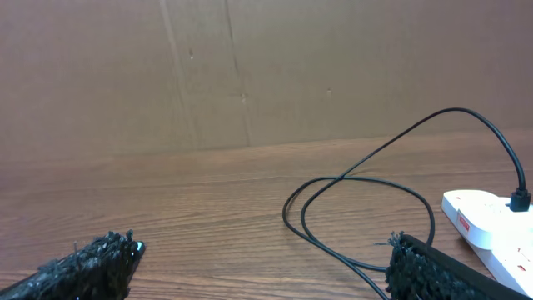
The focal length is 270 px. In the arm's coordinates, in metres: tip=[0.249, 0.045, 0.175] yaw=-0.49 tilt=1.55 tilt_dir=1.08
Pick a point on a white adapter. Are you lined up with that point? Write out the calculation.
White adapter: pixel (495, 228)
Going straight down, the gripper lands: below the image
Error right in the image ≈ 0.204 m
Error up in the image ≈ 0.129 m
Image right, in the arm's axes = (cos(yaw), sin(yaw)) = (cos(-0.49), sin(-0.49)) = (0.882, -0.471)
Image up, in the arm's axes = (-sin(yaw), cos(yaw)) = (0.471, 0.882)
Move = error right * image right + error up * image up = 0.204 * (0.882, -0.471) + 0.129 * (0.471, 0.882) = (0.241, 0.018) m
Goal = tip + move = (0.249, 0.045) + (0.241, 0.018) = (0.490, 0.063) m
Length of the move = sqrt(0.241^2 + 0.018^2) = 0.242 m
Lined up (within 0.02 m)? 0.242 >= 0.02, so no
